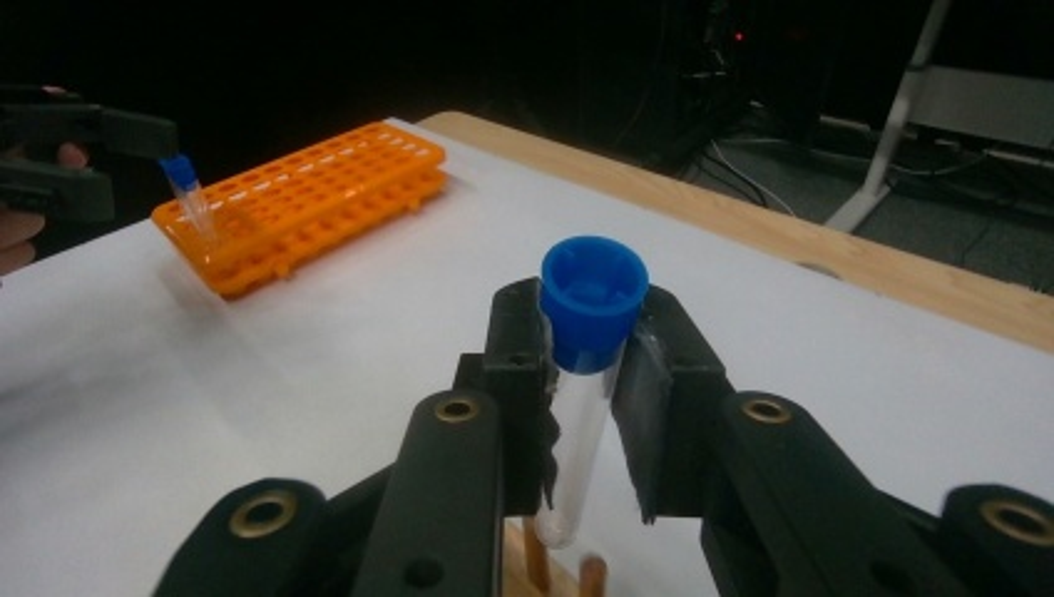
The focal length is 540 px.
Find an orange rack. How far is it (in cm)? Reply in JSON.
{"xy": [304, 202], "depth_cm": 46.0}
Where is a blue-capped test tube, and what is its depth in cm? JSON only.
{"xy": [595, 272], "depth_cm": 8.8}
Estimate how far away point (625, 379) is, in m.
0.090
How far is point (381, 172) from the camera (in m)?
0.498
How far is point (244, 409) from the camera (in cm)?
35.0
